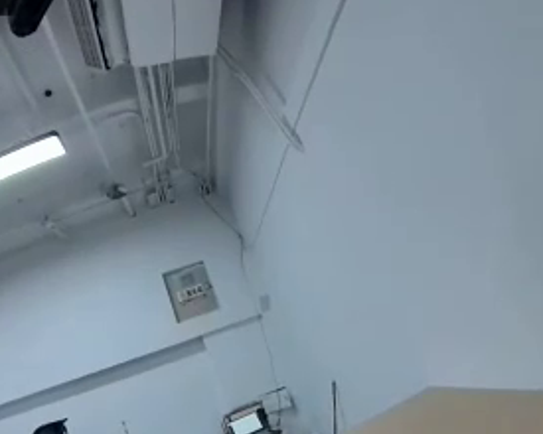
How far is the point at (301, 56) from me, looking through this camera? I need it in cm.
It's roughly 141 cm from the lens.
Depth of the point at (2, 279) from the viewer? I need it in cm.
It's roughly 254 cm from the lens.
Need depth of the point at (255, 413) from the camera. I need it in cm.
It's 224 cm away.
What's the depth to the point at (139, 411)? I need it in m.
The camera is 2.31 m from the point at (139, 411).
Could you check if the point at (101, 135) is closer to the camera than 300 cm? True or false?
True.
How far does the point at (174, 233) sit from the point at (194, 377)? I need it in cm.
The distance is about 156 cm.
